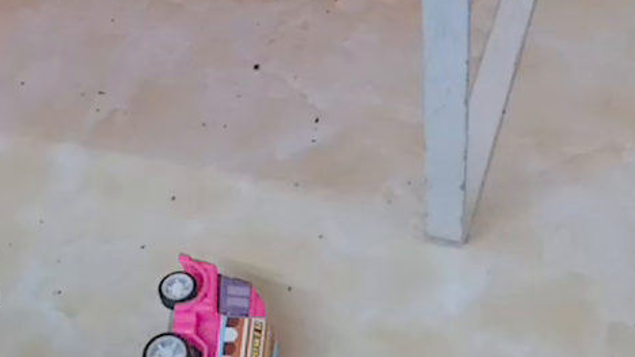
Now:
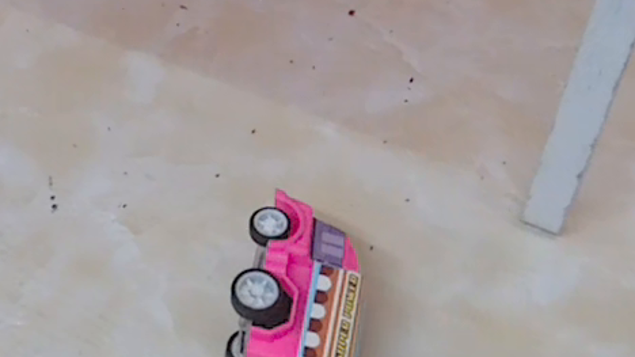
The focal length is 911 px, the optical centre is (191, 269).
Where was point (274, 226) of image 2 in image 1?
[181, 289]
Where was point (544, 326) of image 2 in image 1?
[457, 334]
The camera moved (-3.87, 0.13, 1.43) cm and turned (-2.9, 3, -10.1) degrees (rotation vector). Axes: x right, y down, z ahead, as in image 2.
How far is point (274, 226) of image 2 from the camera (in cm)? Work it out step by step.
Same point in image 1: (181, 289)
Lens distortion: small
Corrected for the turn = (181, 289) rotated by (2.9, -3, 10.1) degrees = (134, 237)
Shift in x = 134 - 274 = -140 px
Pixels from centre = 134 - 191 = -57 px
Depth = (focal length * move right - pixels from centre * move ahead) / shift = (911 * (-3.87) - (-57) * 1.43) / (-140) = (-3525.57 - (-81.51)) / (-140) = -3444.06 / (-140) = 24.6 cm
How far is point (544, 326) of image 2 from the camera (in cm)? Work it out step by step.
Same point in image 1: (457, 334)
Lens distortion: small
Corrected for the turn = (457, 334) rotated by (2.9, -3, 10.1) degrees = (394, 328)
Shift in x = 394 - 544 = -150 px
Pixels from centre = 394 - 191 = 203 px
Depth = (focal length * move right - pixels from centre * move ahead) / shift = (911 * (-3.87) - 203 * 1.43) / (-150) = (-3525.57 - 290.29) / (-150) = -3815.86 / (-150) = 25.4 cm
